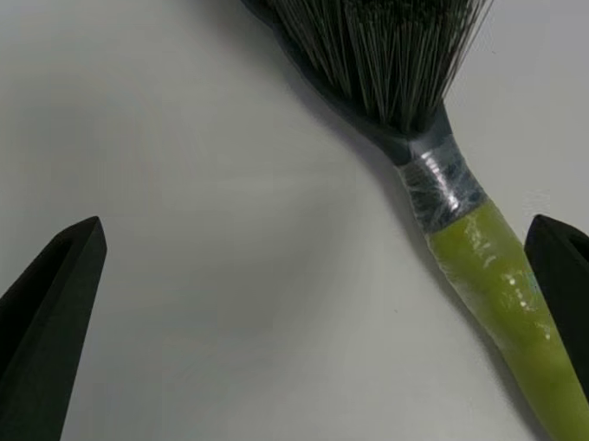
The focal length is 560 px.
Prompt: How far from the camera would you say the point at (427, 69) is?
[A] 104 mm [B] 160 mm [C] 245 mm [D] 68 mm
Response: [B] 160 mm

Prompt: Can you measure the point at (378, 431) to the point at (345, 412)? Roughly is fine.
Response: 14 mm

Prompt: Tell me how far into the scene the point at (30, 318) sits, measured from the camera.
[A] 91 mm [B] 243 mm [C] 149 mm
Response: [A] 91 mm

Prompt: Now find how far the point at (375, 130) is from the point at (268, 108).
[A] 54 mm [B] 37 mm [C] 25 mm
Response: [A] 54 mm

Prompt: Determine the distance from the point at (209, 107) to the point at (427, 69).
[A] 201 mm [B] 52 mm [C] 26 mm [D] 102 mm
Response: [D] 102 mm

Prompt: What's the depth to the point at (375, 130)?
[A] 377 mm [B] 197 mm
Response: [B] 197 mm

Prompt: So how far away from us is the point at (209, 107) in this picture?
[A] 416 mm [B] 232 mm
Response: [B] 232 mm

